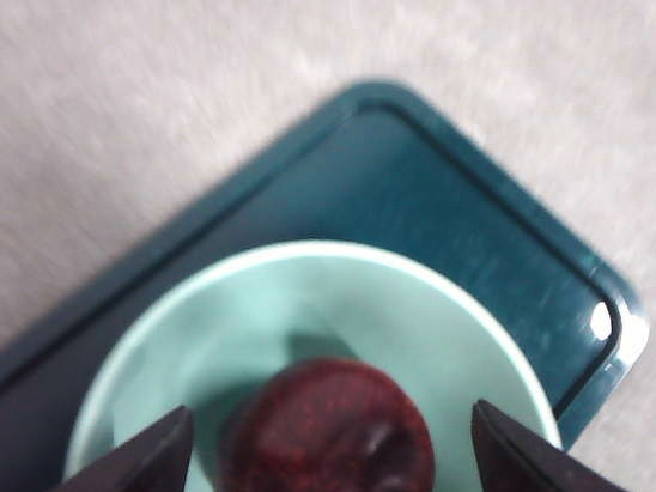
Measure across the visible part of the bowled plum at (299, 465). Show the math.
True size: about 5.8 cm
Edge pixels: (218, 465), (433, 465)
Size in pixels = 433 - 218 = 215 px
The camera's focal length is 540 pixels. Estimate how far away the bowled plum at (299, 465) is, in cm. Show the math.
Distance = focal length * true size / size in pixels = 540 * 5.8 / 215 = 14.6 cm
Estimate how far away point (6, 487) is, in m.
0.17
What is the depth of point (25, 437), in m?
0.18
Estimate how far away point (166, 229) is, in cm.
20.5
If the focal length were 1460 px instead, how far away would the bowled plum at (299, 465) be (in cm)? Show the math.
Distance = focal length * true size / size in pixels = 1460 * 5.8 / 215 = 39.4 cm
